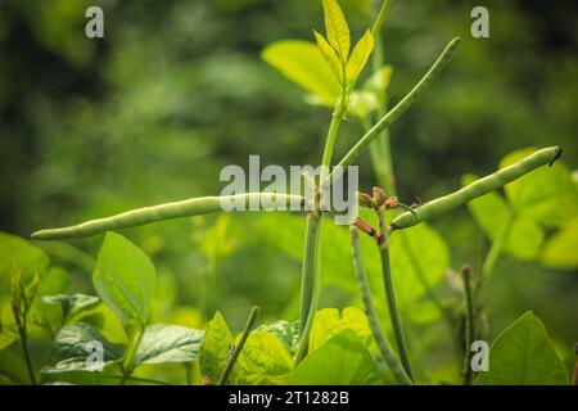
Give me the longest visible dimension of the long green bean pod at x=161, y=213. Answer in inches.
The physical length of the long green bean pod at x=161, y=213 comes to roughly 3.6 inches.

